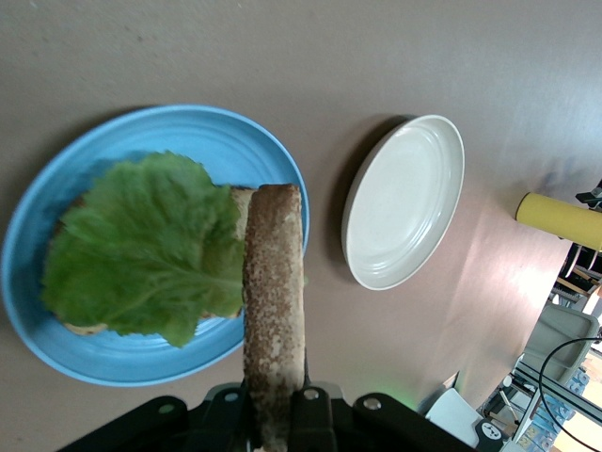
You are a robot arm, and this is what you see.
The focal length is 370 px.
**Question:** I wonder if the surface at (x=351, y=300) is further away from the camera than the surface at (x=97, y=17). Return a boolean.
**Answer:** true

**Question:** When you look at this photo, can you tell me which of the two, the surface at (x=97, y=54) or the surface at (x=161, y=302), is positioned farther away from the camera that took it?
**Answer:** the surface at (x=161, y=302)

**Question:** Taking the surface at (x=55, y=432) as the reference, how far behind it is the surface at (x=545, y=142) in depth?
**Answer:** 41.4 centimeters

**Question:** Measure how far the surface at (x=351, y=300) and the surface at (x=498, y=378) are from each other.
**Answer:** 107.9 centimeters

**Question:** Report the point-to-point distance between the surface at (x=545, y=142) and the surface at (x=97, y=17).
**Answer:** 73.6 centimeters

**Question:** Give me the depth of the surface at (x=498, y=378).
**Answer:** 123.3 centimeters

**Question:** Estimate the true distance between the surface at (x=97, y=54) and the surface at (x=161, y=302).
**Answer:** 14.7 centimeters

